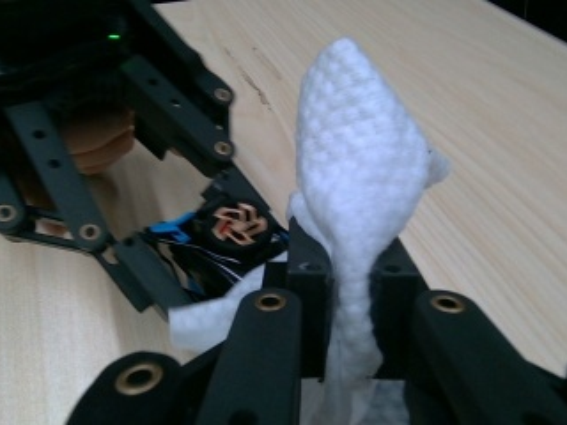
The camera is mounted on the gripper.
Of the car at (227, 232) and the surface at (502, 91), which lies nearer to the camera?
The car at (227, 232).
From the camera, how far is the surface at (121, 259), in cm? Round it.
12 cm.
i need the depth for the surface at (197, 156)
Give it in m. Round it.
0.15 m.
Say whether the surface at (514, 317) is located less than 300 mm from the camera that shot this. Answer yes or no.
Yes.
